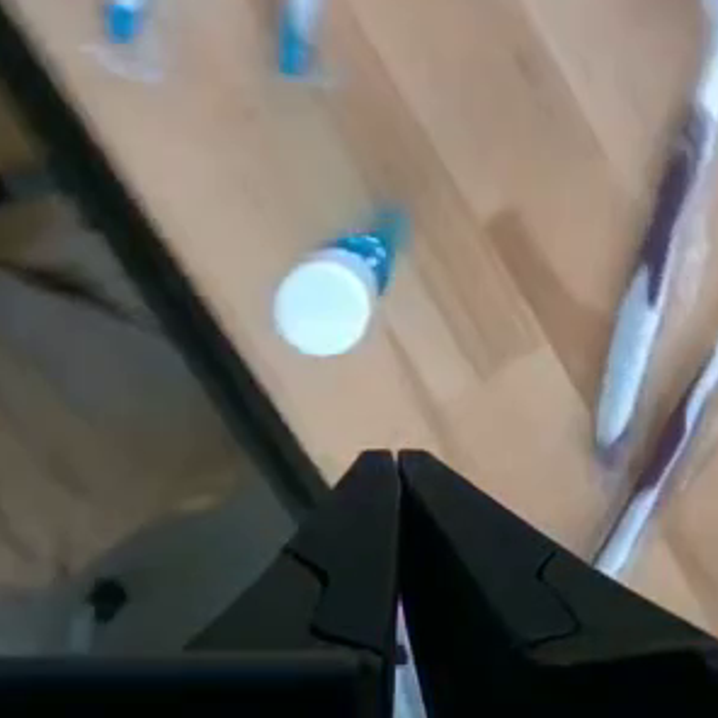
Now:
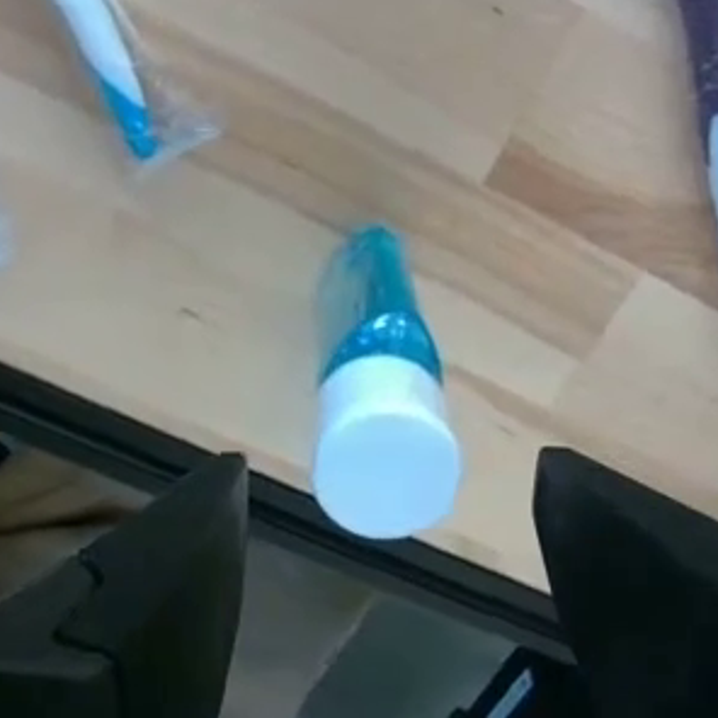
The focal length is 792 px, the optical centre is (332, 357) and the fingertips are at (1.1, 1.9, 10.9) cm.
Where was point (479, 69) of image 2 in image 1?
[520, 148]
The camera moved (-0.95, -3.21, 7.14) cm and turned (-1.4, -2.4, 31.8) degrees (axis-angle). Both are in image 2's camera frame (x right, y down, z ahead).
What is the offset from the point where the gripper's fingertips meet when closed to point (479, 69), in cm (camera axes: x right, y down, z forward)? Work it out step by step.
Same point in image 1: (520, 148)
Lens distortion: small
With the camera's turn undone = (520, 148) rotated by (1.4, 2.4, -31.8) degrees = (409, 48)
Disparity in x = 409 - 479 = -70 px
Pixels from centre = 409 - 332 = 77 px
Depth = (focal length · move right - pixels from centre · move ahead) / disparity = (792 · (-0.95) - 77 · 7.14) / (-70) = (-752.4 - 549.78) / (-70) = -1302.18 / (-70) = 18.6 cm
Right of the camera = (x - centre x) · depth / focal length = (479 - 332) · 18.6 / 792 = 3.5 cm
Down from the camera = (y - centre y) · depth / focal length = (69 - 357) · 18.6 / 792 = -6.8 cm
From the fingertips = (right, down, depth) - fingertips = (3.5, -6.8, 18.6) - (1.1, 1.9, 10.9) = (2.4, -8.7, 7.7) cm
Would closing now pinch that exact spot? no
